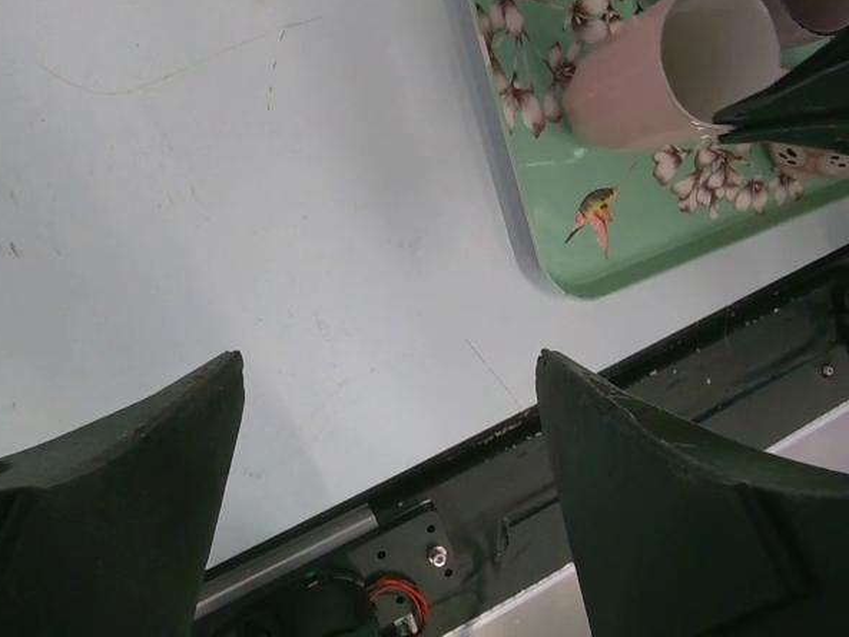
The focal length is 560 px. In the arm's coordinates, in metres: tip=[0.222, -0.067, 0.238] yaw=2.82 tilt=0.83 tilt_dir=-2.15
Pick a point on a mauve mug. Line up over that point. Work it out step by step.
Mauve mug: pixel (700, 50)
Going straight down, the gripper lands at: (301, 296)
Error right in the image ≈ 0.242 m
Error up in the image ≈ 0.153 m
Image right, in the arm's axes = (cos(yaw), sin(yaw)) = (cos(2.82), sin(2.82)) = (-0.949, 0.316)
Image up, in the arm's axes = (-sin(yaw), cos(yaw)) = (-0.316, -0.949)
Move = error right × image right + error up × image up = 0.242 × (-0.949, 0.316) + 0.153 × (-0.316, -0.949) = (-0.278, -0.069) m
Target = tip + move = (0.222, -0.067) + (-0.278, -0.069) = (-0.056, -0.136) m
Length of the move = √((-0.278)² + (-0.069)²) = 0.286 m
Lined up to begin with (within 0.02 m)? 0.286 ≥ 0.02, so no
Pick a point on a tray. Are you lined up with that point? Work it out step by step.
Tray: pixel (672, 203)
Going straight down, the gripper lands at: (301, 296)
Error right in the image ≈ 0.291 m
Error up in the image ≈ 0.065 m
Image right, in the arm's axes = (cos(yaw), sin(yaw)) = (cos(2.82), sin(2.82)) = (-0.949, 0.316)
Image up, in the arm's axes = (-sin(yaw), cos(yaw)) = (-0.316, -0.949)
Move = error right × image right + error up × image up = 0.291 × (-0.949, 0.316) + 0.065 × (-0.316, -0.949) = (-0.297, 0.030) m
Target = tip + move = (0.222, -0.067) + (-0.297, 0.030) = (-0.075, -0.037) m
Length of the move = √((-0.297)² + 0.030²) = 0.299 m
Lined up (within 0.02 m)? 0.299 ≥ 0.02, so no
